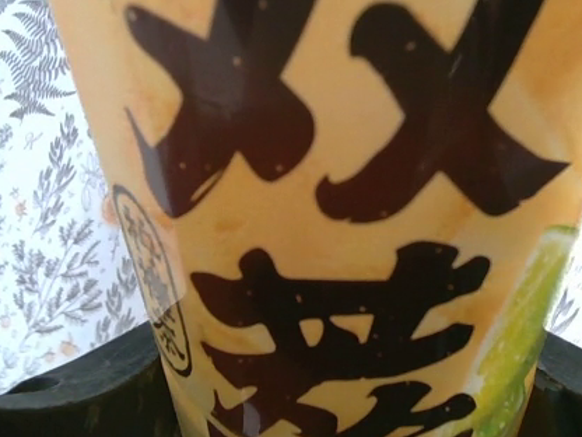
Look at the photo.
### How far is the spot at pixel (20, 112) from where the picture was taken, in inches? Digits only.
20.2

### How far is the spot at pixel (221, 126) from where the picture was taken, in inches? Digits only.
2.0

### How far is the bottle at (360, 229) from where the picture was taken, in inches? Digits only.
2.2

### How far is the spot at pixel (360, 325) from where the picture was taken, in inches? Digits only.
2.5

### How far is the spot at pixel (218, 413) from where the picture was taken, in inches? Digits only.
3.0

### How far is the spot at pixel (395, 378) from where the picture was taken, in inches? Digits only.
2.6

